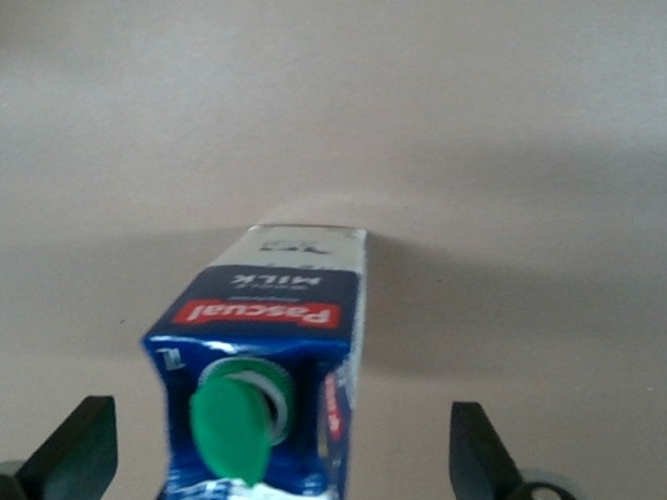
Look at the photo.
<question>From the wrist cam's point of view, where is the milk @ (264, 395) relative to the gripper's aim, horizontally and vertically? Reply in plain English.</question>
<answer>0.7 centimeters left and 0.6 centimeters up, then it's aligned.</answer>
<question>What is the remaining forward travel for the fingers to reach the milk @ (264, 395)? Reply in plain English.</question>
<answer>Approx. 1.2 centimeters.</answer>
